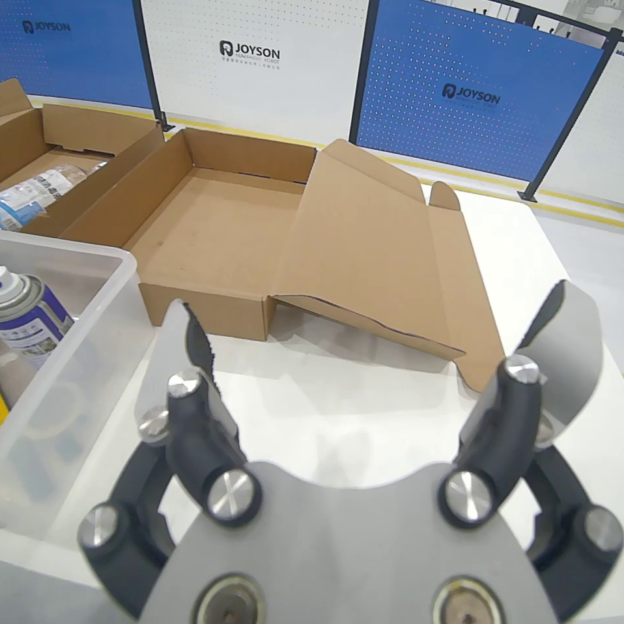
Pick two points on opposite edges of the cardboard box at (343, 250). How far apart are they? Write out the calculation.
Real size ≈ 48.2 cm
Edges: (98, 201), (481, 279)
Size in pixels = √((481 - 98)² + (279 - 201)²) = 391 px
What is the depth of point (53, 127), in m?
0.470
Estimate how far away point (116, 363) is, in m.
0.247
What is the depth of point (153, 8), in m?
1.868
